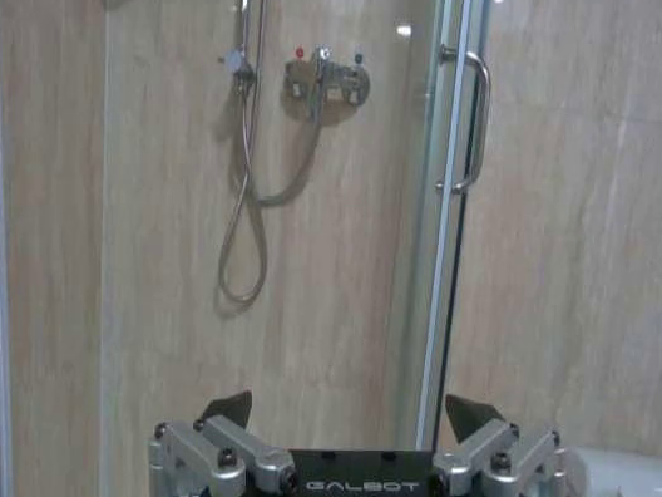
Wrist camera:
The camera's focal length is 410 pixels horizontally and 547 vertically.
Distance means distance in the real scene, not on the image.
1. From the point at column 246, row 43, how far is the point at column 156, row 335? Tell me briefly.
roughly 59.8 centimeters
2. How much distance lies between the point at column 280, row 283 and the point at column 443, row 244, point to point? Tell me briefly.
It comes to 52.6 centimeters.
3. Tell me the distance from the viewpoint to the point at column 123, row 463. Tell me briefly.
The point at column 123, row 463 sits about 107.5 centimeters away.
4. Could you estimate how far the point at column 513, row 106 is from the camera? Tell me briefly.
Its depth is about 98.8 centimeters.
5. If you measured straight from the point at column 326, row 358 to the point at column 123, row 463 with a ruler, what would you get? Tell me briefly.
Around 59.1 centimeters, point to point.
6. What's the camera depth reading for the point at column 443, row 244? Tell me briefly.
Its depth is about 59.7 centimeters.
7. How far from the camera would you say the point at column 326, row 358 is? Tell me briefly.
About 103.0 centimeters.
